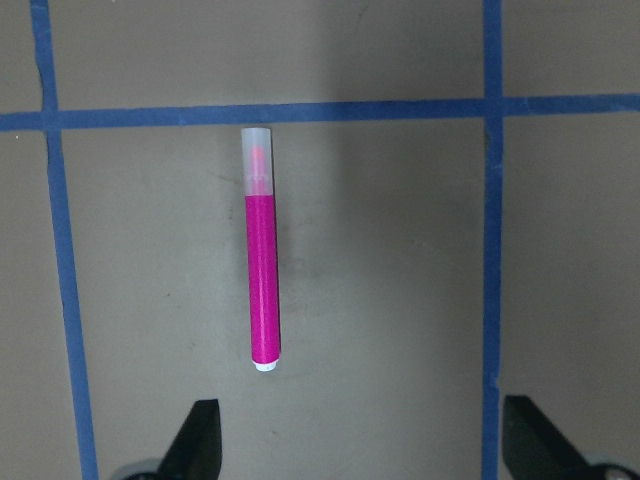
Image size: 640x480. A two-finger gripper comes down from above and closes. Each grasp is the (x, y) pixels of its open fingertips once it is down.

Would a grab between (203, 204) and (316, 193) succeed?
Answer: Yes

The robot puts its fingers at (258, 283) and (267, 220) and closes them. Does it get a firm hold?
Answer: No

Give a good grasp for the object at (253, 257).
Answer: [[230, 253], [295, 251]]

